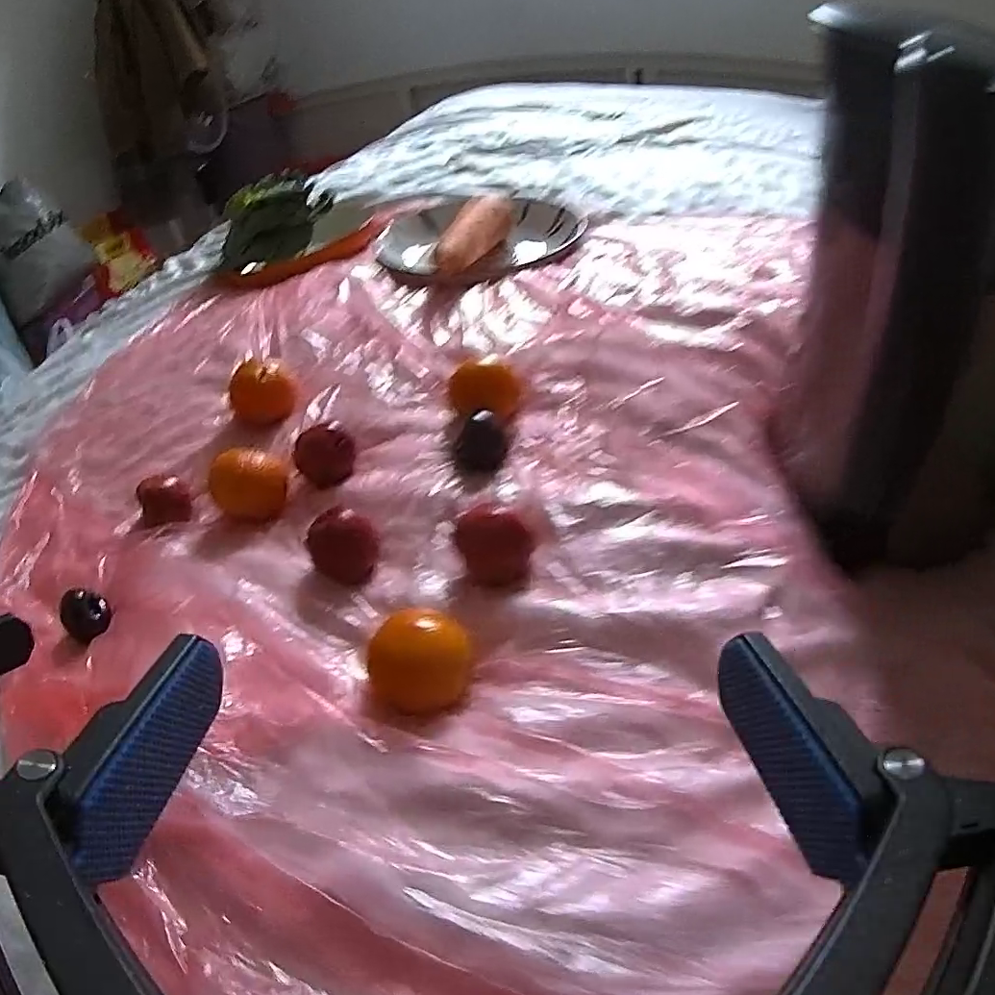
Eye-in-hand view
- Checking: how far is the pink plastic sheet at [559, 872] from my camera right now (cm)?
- 14.1 centimetres.
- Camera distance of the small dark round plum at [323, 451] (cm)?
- Roughly 30.6 centimetres.
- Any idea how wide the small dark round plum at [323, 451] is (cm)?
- Maybe 3.5 centimetres.
